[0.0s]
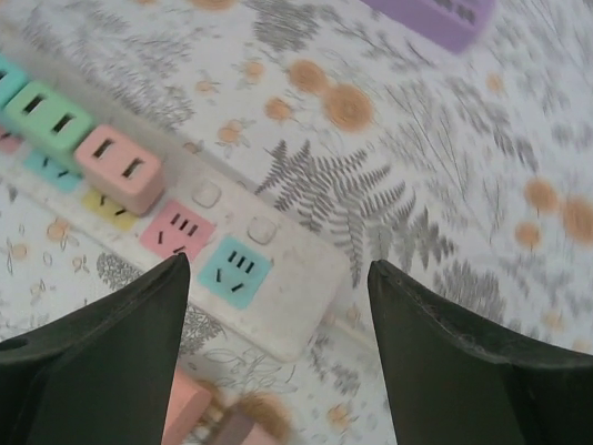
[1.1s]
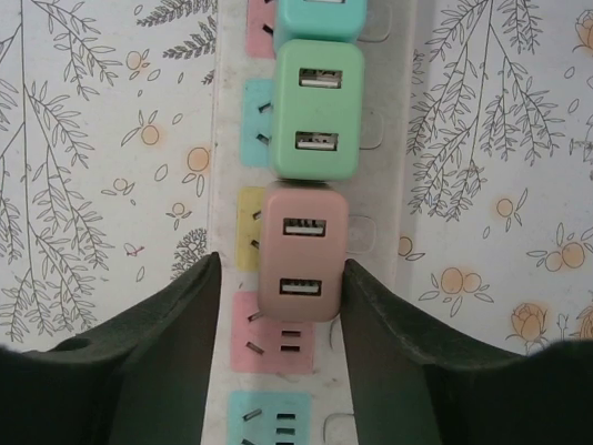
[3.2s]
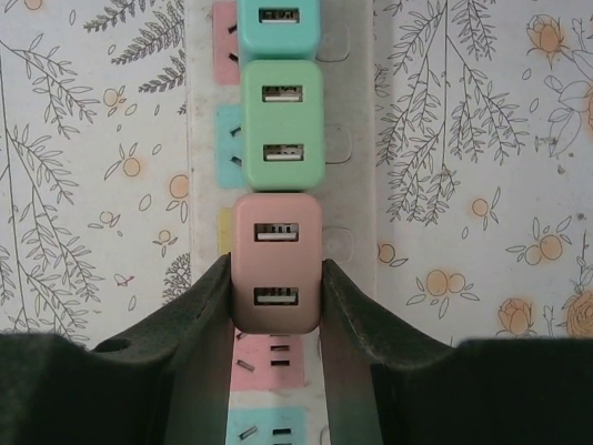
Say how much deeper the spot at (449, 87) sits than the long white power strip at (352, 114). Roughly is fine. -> 33mm
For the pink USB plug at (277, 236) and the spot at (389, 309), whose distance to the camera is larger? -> The spot at (389, 309)
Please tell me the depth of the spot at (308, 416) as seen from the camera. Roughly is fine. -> 185mm
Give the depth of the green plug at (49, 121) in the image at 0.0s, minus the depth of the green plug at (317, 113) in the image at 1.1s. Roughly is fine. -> 93mm
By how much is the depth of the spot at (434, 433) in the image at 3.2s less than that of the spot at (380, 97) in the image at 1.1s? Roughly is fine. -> 131mm
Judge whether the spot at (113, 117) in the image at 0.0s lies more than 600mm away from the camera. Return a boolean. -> False
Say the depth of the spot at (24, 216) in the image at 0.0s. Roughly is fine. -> 275mm
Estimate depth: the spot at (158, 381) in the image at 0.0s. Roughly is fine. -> 113mm
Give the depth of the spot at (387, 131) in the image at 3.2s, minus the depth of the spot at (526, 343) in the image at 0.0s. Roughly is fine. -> 133mm
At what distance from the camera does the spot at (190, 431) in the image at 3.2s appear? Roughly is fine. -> 62mm
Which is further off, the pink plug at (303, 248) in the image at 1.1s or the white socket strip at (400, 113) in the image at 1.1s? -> The white socket strip
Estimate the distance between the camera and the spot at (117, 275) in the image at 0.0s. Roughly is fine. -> 279mm
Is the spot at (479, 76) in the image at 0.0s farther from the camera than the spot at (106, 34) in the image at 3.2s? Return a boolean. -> True
